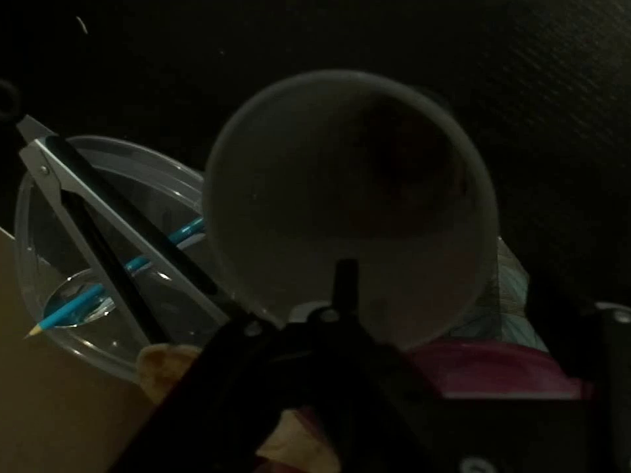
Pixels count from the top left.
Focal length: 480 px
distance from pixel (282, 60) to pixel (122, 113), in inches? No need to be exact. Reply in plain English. The segment joining pixel (282, 60) and pixel (122, 113) has a length of 5 inches.
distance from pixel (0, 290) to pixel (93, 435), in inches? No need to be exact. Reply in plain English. The segment joining pixel (0, 290) and pixel (93, 435) has a length of 6 inches.
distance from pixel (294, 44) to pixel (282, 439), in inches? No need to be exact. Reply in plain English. The segment joining pixel (294, 44) and pixel (282, 439) has a length of 9 inches.
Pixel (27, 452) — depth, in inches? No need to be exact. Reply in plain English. The distance from the camera to pixel (27, 452) is 13 inches.
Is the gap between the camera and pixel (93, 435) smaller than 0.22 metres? no
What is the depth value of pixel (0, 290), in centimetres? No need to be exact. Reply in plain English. The distance between the lens and pixel (0, 290) is 41 centimetres.
